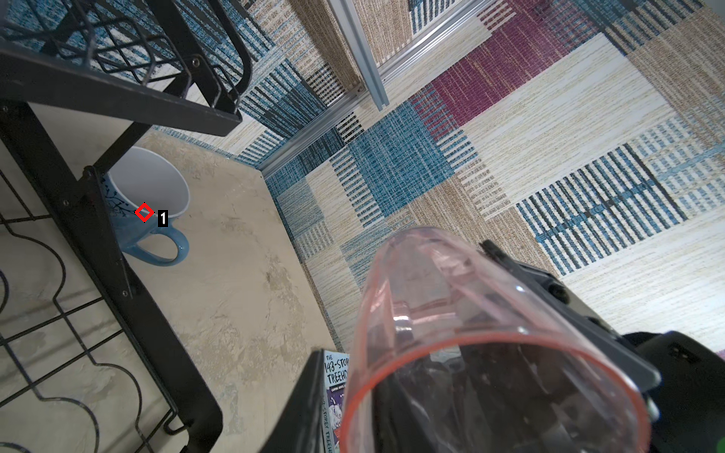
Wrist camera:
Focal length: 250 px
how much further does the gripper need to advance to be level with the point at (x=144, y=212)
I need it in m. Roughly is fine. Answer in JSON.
{"value_m": 0.16}
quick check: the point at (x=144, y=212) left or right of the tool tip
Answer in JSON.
{"value": "left"}
